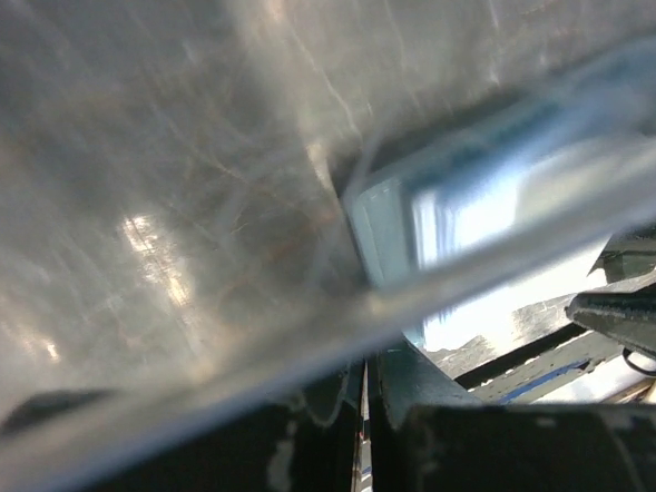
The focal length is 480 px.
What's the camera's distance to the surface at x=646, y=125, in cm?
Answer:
Around 12.0 cm
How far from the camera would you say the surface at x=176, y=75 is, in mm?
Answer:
Around 75 mm
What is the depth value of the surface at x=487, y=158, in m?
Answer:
Around 0.110 m
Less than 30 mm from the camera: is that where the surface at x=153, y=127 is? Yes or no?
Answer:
No
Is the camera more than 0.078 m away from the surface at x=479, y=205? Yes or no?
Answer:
Yes
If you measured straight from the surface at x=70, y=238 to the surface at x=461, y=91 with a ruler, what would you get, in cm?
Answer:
Around 8.0 cm
